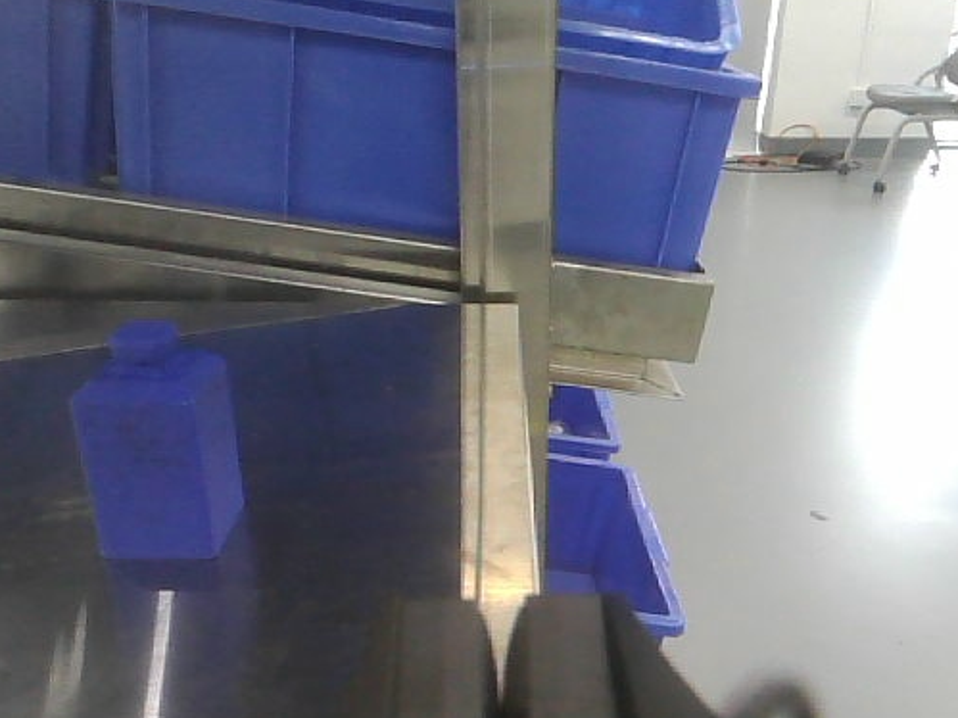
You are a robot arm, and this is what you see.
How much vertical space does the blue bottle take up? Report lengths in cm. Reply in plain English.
It stands 8.4 centimetres high.

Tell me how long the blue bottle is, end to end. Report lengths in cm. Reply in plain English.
9.1 centimetres.

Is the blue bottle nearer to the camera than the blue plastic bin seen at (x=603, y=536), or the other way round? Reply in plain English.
The blue bottle, by the look of it.

